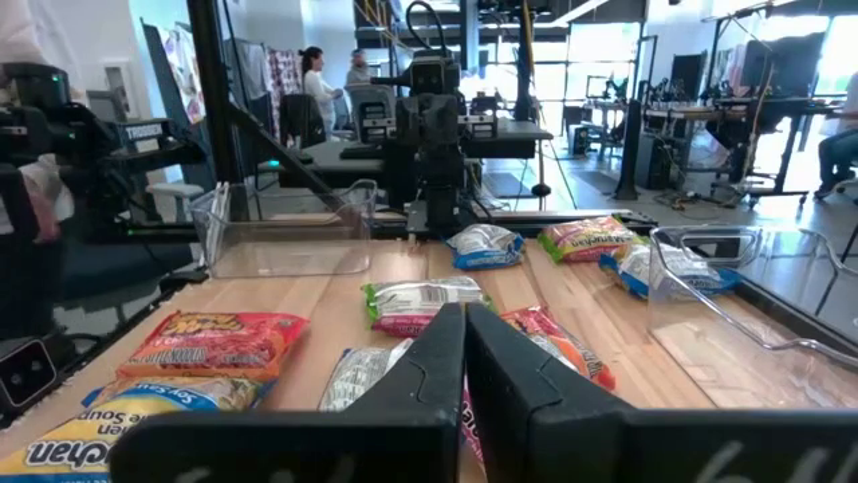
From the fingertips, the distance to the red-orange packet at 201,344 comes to 35 cm.
